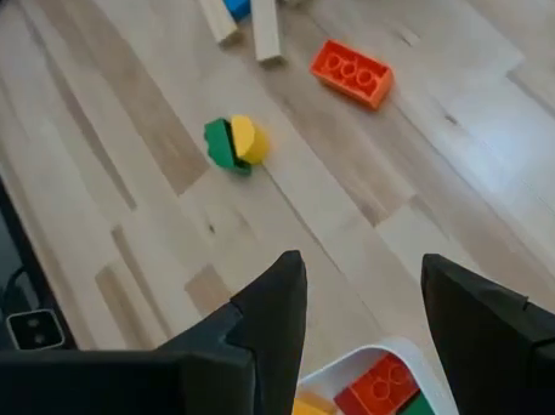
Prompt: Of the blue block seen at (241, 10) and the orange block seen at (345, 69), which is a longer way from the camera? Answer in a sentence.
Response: Of the blue block seen at (241, 10) and the orange block seen at (345, 69), the more remote from the camera is the blue block.

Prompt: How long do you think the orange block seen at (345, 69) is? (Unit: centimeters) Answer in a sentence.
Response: The longest measurement of the orange block seen at (345, 69) is around 6.9cm.

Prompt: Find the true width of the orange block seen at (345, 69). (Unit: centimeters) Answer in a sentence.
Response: To fit around the orange block seen at (345, 69), the fingers should spread 3.5cm.

